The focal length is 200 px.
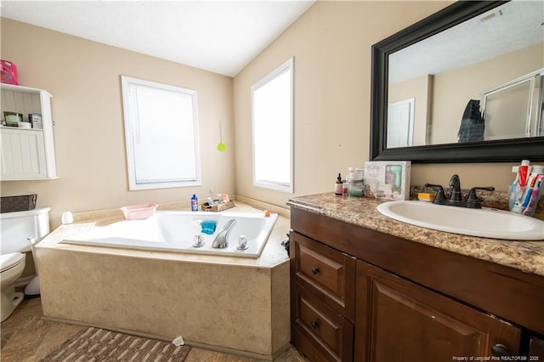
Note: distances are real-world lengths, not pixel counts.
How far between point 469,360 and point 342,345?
1.60 ft

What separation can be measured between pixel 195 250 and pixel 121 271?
516mm

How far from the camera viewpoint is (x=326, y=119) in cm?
151

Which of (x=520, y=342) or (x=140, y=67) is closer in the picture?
(x=520, y=342)

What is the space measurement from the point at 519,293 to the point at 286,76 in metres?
2.01

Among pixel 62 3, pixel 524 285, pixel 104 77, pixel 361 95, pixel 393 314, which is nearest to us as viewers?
pixel 524 285

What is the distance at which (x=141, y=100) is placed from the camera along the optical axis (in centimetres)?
225

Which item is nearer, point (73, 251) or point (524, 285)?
point (524, 285)

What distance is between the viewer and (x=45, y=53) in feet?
5.90

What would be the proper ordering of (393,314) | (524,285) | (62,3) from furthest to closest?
1. (62,3)
2. (393,314)
3. (524,285)

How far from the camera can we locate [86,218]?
2.02 m

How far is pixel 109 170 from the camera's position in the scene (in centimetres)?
212

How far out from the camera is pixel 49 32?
180cm

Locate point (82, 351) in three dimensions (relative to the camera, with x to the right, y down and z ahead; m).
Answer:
(-1.19, 1.07, 1.24)

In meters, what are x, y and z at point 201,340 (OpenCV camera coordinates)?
(-0.45, 1.01, 1.25)

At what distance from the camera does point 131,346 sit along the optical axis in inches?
50.6

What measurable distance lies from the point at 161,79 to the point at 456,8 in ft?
8.56

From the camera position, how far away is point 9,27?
1672mm

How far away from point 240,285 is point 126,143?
204 cm

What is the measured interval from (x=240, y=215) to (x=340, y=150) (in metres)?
1.19

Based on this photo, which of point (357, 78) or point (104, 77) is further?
point (104, 77)

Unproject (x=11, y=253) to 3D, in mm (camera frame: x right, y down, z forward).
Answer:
(-2062, 575, 1561)

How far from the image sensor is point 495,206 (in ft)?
2.66
